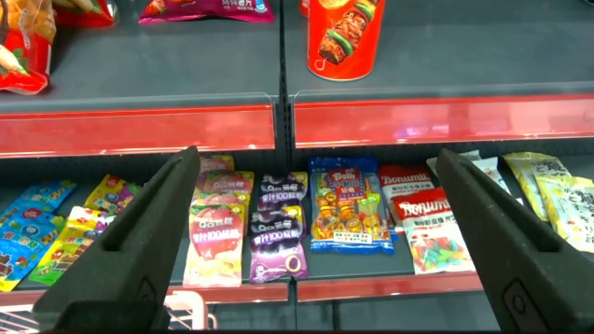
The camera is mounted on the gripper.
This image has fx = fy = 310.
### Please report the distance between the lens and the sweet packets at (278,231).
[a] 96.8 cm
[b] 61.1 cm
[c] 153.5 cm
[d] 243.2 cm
b

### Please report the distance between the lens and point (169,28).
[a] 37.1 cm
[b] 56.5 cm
a

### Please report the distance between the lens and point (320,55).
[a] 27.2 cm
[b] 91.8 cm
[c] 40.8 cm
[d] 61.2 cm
a

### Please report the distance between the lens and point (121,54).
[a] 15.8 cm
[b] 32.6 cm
b

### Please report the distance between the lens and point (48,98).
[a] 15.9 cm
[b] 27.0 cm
b

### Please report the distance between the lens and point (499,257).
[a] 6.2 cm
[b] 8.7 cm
b

